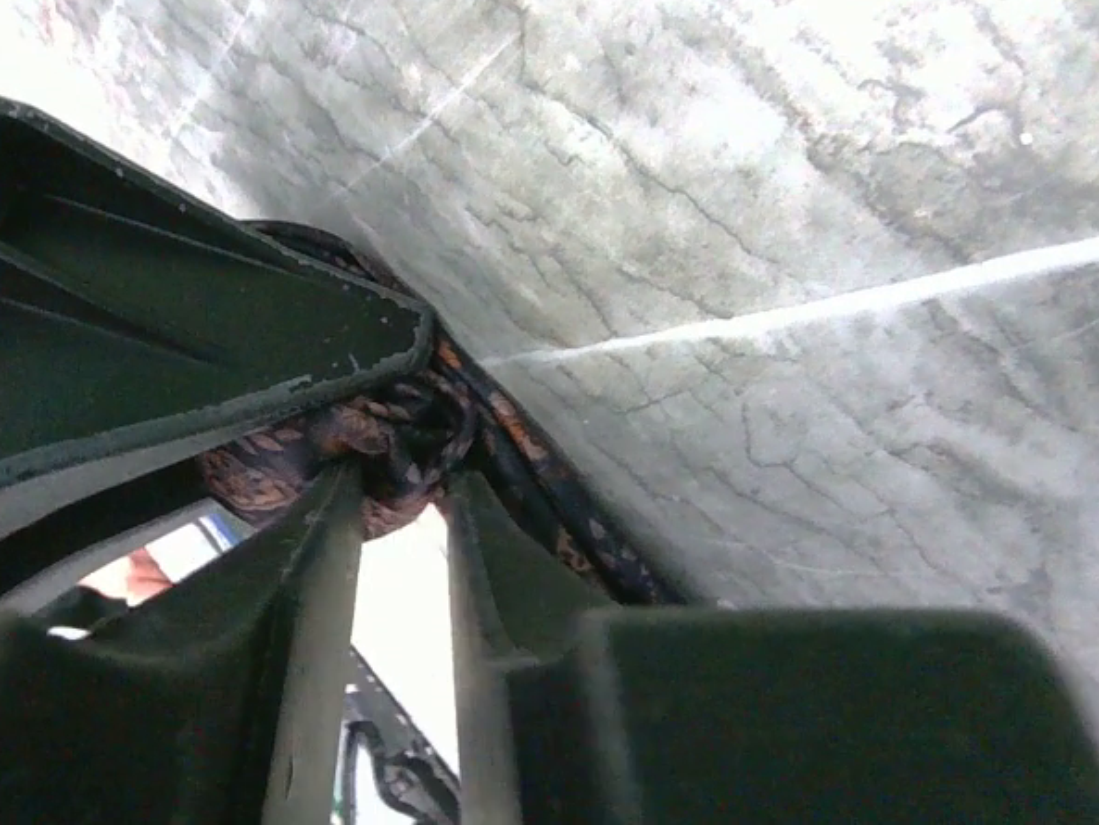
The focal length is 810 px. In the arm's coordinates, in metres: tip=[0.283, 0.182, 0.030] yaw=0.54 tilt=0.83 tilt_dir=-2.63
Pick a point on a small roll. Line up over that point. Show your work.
Small roll: at (269, 464)
Going straight down, the gripper lands at: (400, 477)
Error right in the picture ~ -0.016 m
Error up in the picture ~ 0.005 m
Picture right, in the arm's axes = (cos(yaw), sin(yaw)) = (cos(0.54), sin(0.54)) = (0.858, 0.514)
Picture up, in the arm's axes = (-sin(yaw), cos(yaw)) = (-0.514, 0.858)
Move = error right * picture right + error up * picture up = -0.016 * (0.858, 0.514) + 0.005 * (-0.514, 0.858) = (-0.016, -0.004) m
Target = tip + move = (0.283, 0.182) + (-0.016, -0.004) = (0.267, 0.178) m
Distance to move = sqrt((-0.016)**2 + (-0.004)**2) = 0.016 m
Lined up before moving (within 0.02 m)? 0.016 < 0.02, so yes
